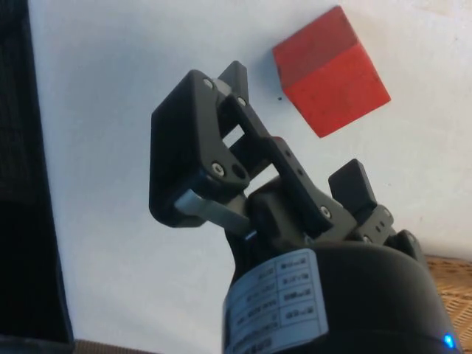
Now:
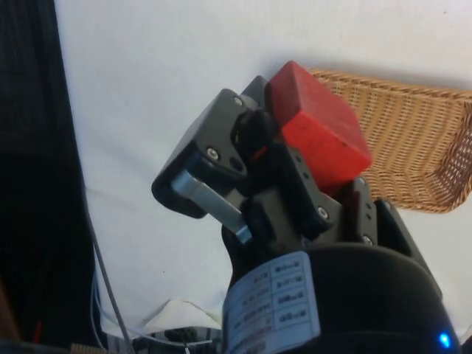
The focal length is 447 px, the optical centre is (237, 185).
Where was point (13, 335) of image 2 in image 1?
out of view
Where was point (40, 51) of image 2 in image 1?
[27, 106]
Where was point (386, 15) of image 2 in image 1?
out of view
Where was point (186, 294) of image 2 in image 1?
out of view
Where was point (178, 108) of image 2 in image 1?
[201, 278]
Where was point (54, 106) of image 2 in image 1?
[39, 161]
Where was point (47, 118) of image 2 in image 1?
[31, 172]
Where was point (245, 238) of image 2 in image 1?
moved
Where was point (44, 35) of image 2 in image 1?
[32, 89]
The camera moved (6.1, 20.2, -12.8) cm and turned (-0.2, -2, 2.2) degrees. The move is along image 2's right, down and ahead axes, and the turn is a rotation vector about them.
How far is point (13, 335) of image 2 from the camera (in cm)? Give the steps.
Same point in image 1: out of view, so can't triangulate
Depth ≈ 103.3 cm
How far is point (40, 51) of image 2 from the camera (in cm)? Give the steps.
Same point in image 1: (27, 106)
Lens distortion: small
With the camera's turn undone = (27, 106) rotated by (0.2, 2, -2.2) degrees = (43, 113)
Shift in y = 113 - 51 = 62 px
Pixels from centre = 113 - 185 = -72 px
Depth = (focal length · move down - pixels from centre · move ahead) / shift = (447 · 20.2 - (-72) · (-12.8)) / 62 = (9029.4 - 921.6) / 62 = 8107.8 / 62 = 130.8 cm
